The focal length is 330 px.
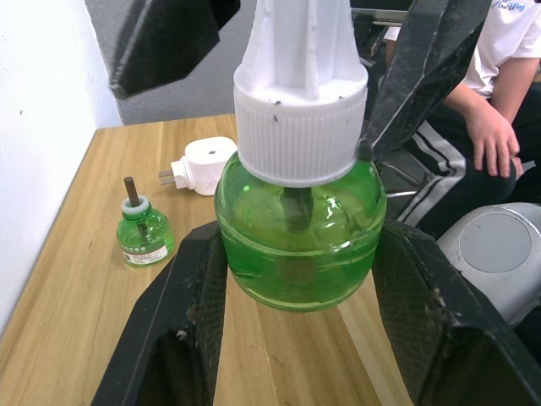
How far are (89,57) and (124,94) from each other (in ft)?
1.752

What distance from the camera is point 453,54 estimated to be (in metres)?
0.065

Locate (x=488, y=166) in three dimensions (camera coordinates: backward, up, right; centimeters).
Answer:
(-74.0, 7.7, 49.8)

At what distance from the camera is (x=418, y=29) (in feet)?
0.215

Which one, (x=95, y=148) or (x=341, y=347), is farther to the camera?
(x=95, y=148)

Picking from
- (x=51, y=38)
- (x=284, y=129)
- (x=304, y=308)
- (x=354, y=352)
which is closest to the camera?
(x=284, y=129)

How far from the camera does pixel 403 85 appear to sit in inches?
2.53

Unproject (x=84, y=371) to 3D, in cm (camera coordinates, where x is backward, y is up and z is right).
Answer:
(-21.0, -11.0, -11.8)

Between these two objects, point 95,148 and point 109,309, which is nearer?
point 109,309

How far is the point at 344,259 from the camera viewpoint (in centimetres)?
7.2

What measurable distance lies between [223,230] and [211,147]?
11.34 inches

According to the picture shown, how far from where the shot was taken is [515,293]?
291mm

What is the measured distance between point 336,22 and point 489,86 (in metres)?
1.029

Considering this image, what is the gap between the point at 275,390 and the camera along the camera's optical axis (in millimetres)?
200

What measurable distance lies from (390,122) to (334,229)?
2.4 centimetres

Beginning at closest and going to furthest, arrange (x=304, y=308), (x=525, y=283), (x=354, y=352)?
(x=304, y=308) → (x=354, y=352) → (x=525, y=283)

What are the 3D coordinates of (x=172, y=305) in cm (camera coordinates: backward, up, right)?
(-6.0, -1.9, -1.8)

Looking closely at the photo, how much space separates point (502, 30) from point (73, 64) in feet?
3.042

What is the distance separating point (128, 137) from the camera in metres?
0.481

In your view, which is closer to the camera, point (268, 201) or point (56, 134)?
point (268, 201)

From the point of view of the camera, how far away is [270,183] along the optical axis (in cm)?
6.3

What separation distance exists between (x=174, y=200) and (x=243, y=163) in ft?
0.980

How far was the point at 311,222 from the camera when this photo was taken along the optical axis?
6.7cm
